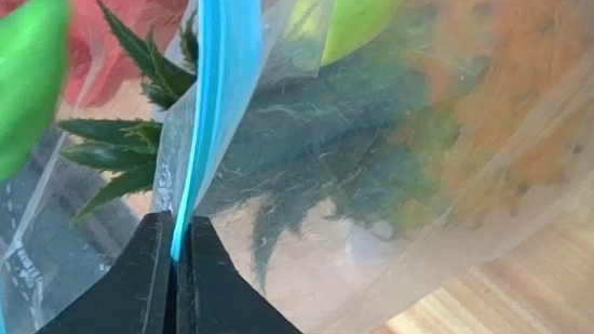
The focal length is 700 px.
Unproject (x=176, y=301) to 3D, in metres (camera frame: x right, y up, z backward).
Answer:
(-0.018, -0.020, -0.101)

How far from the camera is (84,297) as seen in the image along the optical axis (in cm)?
9.5

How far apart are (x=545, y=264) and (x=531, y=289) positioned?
12 mm

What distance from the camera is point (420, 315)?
1.116ft

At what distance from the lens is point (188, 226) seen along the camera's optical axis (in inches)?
4.99

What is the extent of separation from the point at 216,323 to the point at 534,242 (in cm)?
25.4

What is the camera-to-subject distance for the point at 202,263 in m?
0.11

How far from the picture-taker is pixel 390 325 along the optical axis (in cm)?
34.5

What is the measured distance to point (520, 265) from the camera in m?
0.32

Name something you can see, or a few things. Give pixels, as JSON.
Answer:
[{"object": "blue-green zipper", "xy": [215, 9]}, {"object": "orange pineapple", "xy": [504, 64]}]

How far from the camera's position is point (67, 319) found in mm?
87

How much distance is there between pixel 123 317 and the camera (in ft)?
0.29

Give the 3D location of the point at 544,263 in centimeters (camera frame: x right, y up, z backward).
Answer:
(10.2, -4.0, -31.6)
